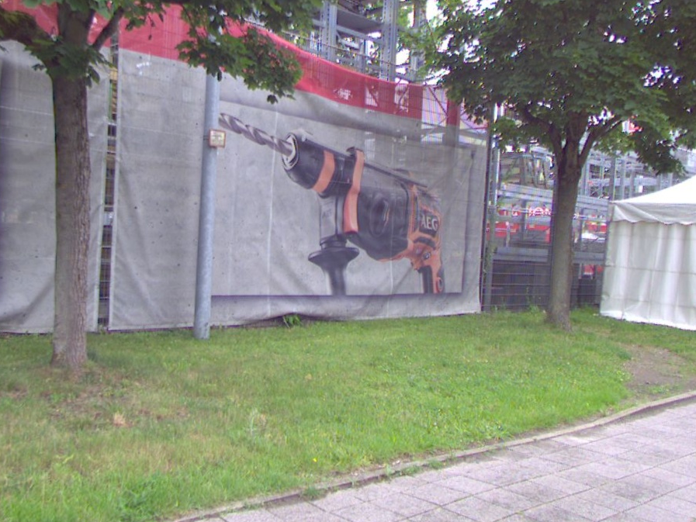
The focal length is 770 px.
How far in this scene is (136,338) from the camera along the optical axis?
884cm

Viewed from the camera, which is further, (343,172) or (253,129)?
(343,172)

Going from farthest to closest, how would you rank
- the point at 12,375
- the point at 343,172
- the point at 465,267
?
the point at 465,267
the point at 343,172
the point at 12,375

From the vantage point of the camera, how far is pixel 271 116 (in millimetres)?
10826

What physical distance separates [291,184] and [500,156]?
7.13 m

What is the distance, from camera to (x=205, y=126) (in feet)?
30.8

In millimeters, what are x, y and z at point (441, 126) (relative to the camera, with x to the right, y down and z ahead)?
(1568, -2231, 13608)

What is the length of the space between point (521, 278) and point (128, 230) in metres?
9.21

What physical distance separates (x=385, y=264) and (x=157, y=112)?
4.84 metres

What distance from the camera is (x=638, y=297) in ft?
52.2

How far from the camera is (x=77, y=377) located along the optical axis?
6.24 m

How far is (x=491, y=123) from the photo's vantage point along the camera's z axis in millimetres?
14669

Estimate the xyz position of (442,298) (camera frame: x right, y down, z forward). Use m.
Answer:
(1.65, 0.64, 14.03)

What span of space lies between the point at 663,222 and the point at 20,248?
478 inches

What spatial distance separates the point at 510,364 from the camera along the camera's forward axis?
357 inches

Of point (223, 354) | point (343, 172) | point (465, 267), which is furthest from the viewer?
point (465, 267)

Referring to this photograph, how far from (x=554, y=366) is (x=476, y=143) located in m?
6.27

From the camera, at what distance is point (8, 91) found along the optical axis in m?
8.07

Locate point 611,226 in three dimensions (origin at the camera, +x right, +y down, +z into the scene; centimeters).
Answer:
(522, -65, 1623)

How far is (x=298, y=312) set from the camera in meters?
11.3

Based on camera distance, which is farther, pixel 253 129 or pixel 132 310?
pixel 253 129

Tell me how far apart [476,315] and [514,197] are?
288cm

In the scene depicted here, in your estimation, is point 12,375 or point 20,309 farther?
point 20,309
